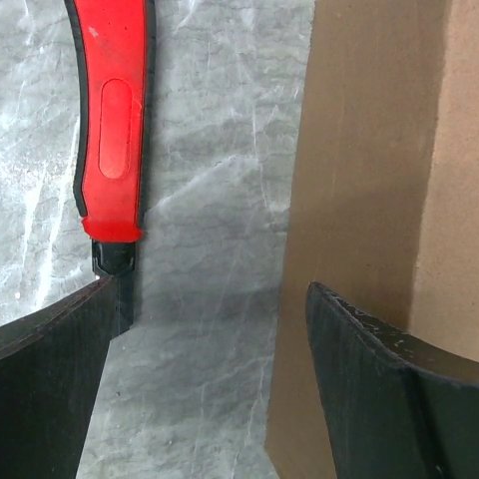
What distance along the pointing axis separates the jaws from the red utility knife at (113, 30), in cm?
9.7 centimetres
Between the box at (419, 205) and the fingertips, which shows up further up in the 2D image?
The box at (419, 205)
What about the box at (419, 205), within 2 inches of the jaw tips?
Nope
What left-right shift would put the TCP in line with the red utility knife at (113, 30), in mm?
45 millimetres to the left
